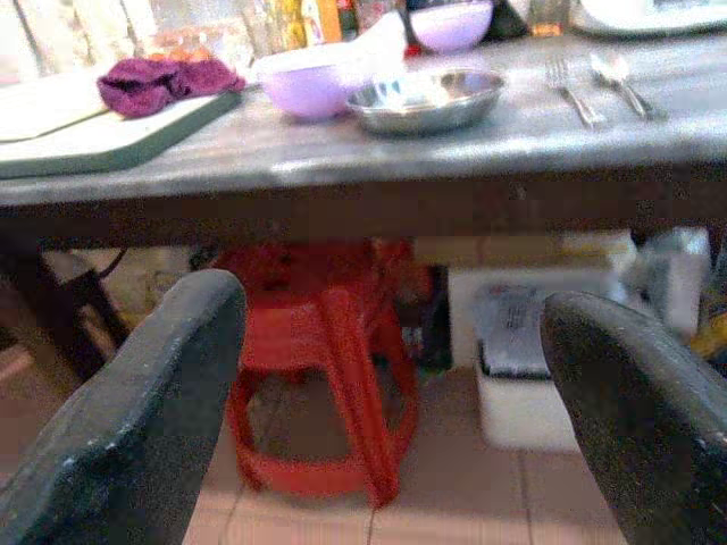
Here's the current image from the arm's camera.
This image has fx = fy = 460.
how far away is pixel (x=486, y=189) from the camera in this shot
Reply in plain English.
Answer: Its depth is about 39.0 cm.
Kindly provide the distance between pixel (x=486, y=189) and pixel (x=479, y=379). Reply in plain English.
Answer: approx 54.8 cm
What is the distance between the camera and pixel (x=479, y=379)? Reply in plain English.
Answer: Roughly 85.5 cm from the viewpoint.
